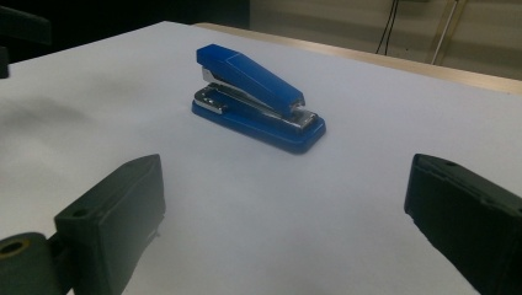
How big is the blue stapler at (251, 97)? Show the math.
Real size ~ 13.1 cm
Opposite edges: (203, 78), (326, 127)
Size in the image = sqrt((326 - 203)**2 + (127 - 78)**2) = 132 px
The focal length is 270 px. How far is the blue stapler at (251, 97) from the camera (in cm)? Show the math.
Depth = focal length * real size / size in the image = 270 * 13.1 / 132 = 26.8 cm
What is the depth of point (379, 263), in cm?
14.5
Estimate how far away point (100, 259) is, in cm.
5.9
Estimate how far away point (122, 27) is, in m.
0.83
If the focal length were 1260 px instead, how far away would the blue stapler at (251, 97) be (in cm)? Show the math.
Depth = focal length * real size / size in the image = 1260 * 13.1 / 132 = 125.0 cm
